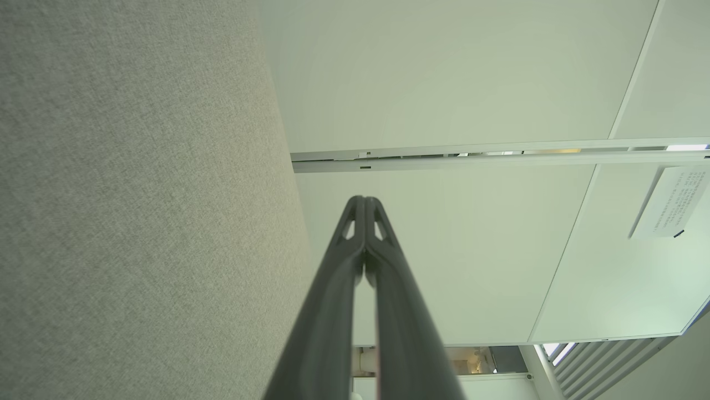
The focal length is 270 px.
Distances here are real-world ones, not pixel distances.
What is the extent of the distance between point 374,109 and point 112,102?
665 mm

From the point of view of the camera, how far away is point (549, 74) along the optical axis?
0.668 meters

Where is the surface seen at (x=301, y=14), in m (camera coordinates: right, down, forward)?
(-0.131, -0.426, 0.648)

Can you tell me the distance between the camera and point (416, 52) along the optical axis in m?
0.686

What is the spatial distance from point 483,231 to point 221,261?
89.1cm

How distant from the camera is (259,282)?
32.0cm

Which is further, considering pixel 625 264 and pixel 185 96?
pixel 625 264

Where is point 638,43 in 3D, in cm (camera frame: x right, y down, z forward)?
(68.1, -35.2, 60.7)

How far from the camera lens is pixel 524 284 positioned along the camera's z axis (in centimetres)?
104.8

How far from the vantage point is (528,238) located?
0.936 m

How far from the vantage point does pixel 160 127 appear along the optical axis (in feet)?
0.608

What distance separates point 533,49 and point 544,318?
108.6cm

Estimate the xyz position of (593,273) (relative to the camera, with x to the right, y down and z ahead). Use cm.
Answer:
(90.4, 31.5, 99.0)

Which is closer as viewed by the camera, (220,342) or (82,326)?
(82,326)

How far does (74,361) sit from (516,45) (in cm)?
87.0

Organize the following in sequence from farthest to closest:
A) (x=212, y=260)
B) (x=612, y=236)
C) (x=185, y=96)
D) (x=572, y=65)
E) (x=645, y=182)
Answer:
(x=612, y=236) > (x=645, y=182) > (x=572, y=65) > (x=212, y=260) > (x=185, y=96)

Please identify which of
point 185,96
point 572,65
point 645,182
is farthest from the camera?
point 645,182

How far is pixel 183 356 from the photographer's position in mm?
203

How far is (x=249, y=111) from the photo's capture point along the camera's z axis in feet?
1.030

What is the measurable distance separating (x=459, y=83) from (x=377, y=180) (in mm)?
371

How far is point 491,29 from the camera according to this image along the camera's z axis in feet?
2.089

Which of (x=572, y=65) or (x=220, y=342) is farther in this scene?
(x=572, y=65)

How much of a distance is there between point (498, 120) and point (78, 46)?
0.831m
